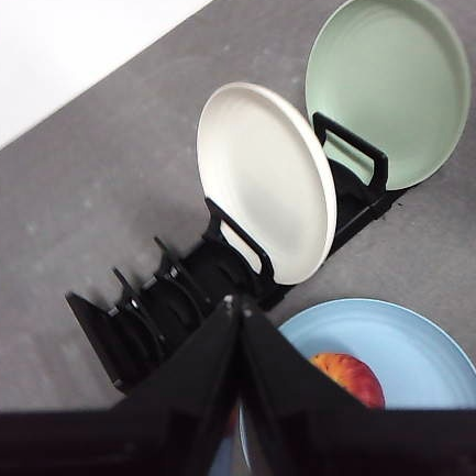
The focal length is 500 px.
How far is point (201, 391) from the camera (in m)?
0.084
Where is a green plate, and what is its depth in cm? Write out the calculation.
Pixel: (387, 75)
Opposite edges: (327, 20), (458, 141)
Size in the image = √((458 - 327)² + (141 - 20)²) = 178 px
True size ≈ 18.4 cm
Depth = focal length · true size / size in the image = 500 · 18.4 / 178 = 51.7 cm
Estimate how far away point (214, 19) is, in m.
0.845
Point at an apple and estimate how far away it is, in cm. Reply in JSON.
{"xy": [343, 368], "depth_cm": 43.9}
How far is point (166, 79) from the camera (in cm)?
78.7
